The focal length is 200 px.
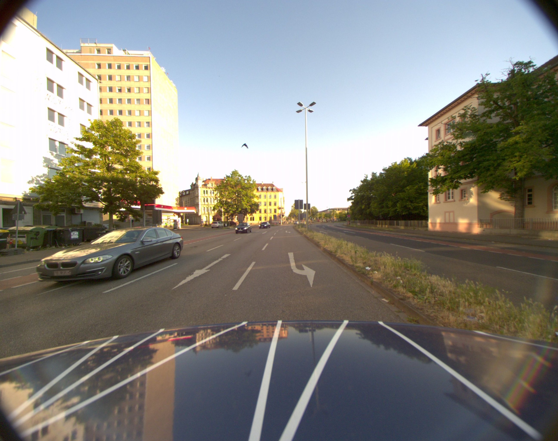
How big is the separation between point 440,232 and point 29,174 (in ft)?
129

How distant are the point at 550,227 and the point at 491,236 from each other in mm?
4216

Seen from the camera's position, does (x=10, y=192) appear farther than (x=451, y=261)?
Yes

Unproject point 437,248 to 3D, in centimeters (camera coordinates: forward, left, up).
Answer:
(1085, -874, -141)

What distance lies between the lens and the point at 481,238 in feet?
49.9

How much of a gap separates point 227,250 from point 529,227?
24.8 m

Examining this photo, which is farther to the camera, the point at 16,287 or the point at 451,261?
the point at 451,261

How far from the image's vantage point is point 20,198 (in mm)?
15943

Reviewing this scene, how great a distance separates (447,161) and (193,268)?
19253 mm

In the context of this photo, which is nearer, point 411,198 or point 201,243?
point 201,243

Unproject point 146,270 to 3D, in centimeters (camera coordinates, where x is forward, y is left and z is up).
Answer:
(715, 489, -175)

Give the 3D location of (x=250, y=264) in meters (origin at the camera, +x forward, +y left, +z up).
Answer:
(7.70, 1.15, -1.62)

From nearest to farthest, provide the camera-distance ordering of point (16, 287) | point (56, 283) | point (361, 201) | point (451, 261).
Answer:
point (56, 283) → point (16, 287) → point (451, 261) → point (361, 201)

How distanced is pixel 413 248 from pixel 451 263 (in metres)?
3.84

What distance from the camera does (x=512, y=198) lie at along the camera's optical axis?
15419 mm

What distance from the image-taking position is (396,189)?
29.8 m

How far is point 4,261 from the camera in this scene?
9.57 m

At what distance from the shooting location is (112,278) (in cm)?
533

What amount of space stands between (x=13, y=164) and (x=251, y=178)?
145ft

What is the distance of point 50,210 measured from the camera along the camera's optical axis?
15947 mm

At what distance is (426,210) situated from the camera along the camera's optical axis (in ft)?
89.9

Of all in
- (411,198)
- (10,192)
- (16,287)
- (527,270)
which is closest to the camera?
(16,287)

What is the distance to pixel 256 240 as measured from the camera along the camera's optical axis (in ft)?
54.7
